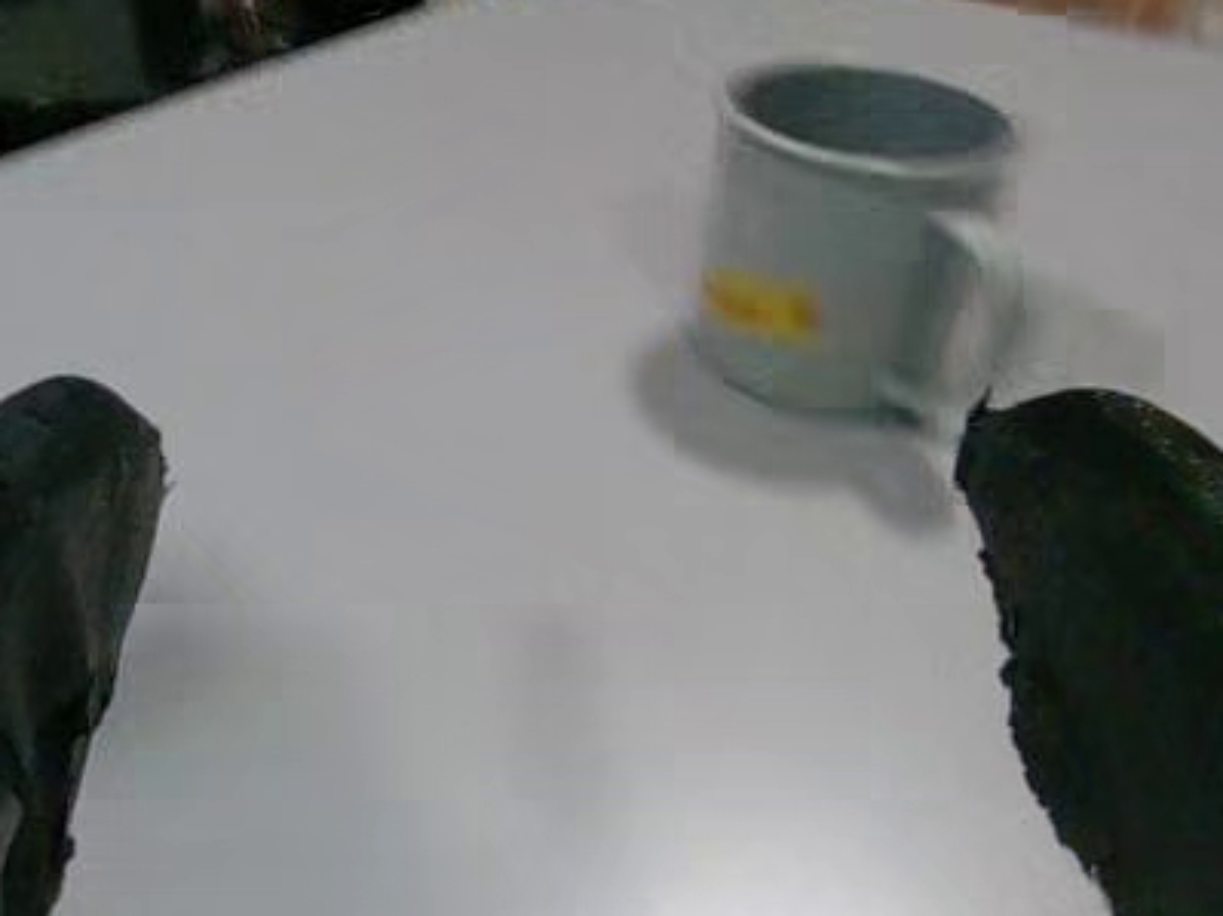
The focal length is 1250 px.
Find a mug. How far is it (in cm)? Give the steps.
Pixel: (856, 252)
Endpoints: (709, 226), (1008, 256)
Apparent size = √((1008 - 709)² + (256 - 226)²) = 301 px
Real size ≈ 7.3 cm
Depth = focal length · real size / apparent size = 1250 · 7.3 / 301 = 30.3 cm
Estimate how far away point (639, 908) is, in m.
0.211
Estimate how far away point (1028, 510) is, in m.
0.091
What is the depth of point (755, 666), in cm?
25.8
